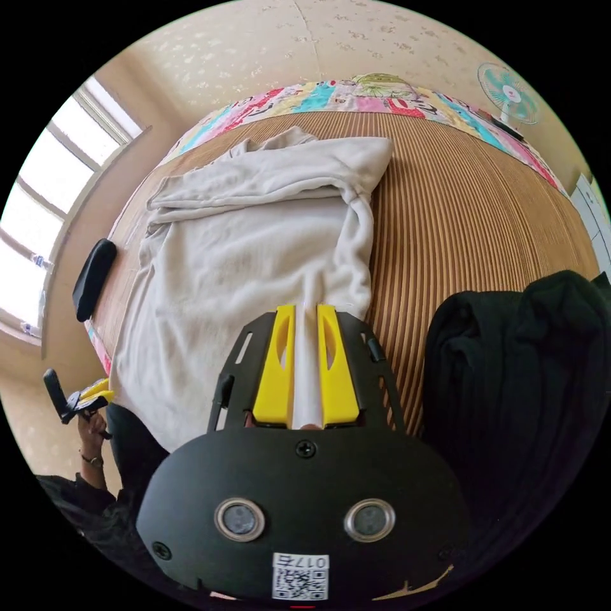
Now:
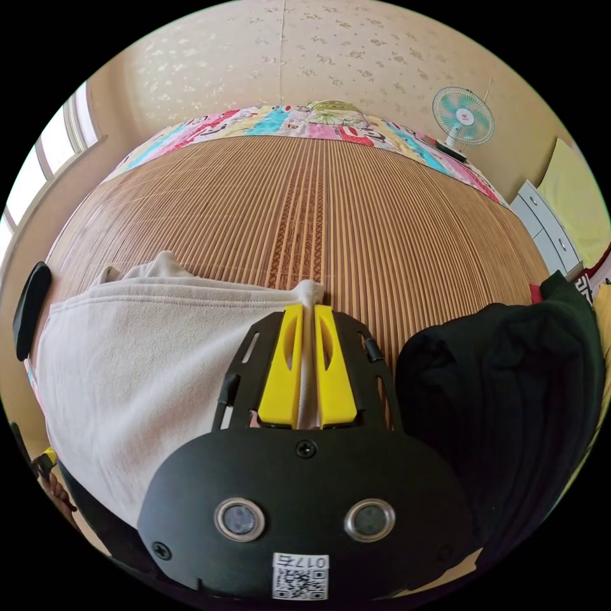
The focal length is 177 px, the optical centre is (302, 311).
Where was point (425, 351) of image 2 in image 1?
[455, 318]
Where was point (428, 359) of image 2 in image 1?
[457, 326]
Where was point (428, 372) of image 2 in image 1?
[455, 339]
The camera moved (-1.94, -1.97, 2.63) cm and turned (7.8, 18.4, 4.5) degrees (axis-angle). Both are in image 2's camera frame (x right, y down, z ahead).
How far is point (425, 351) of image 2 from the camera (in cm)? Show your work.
Same point in image 1: (455, 318)
Lens distortion: too large to triangulate
Depth by eye ≈ 14.0 cm
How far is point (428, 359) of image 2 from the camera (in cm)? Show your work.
Same point in image 1: (457, 326)
Lens distortion: too large to triangulate
Depth by eye ≈ 13.7 cm
